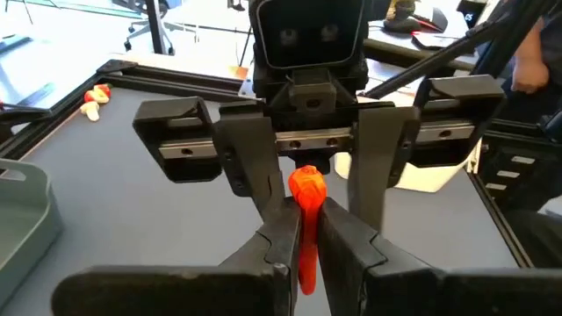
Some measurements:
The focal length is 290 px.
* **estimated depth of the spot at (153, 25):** 1905 mm
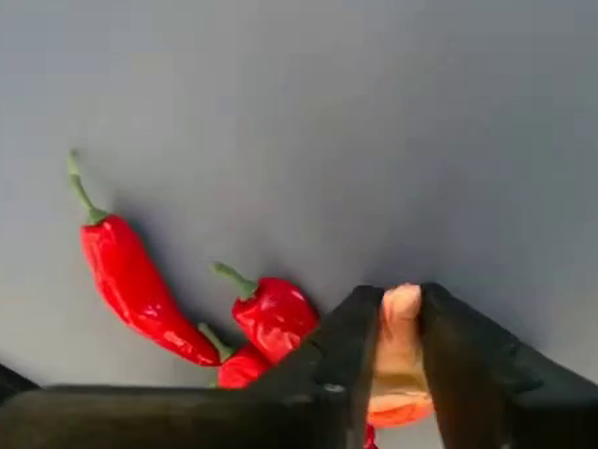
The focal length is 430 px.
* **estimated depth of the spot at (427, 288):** 101 mm
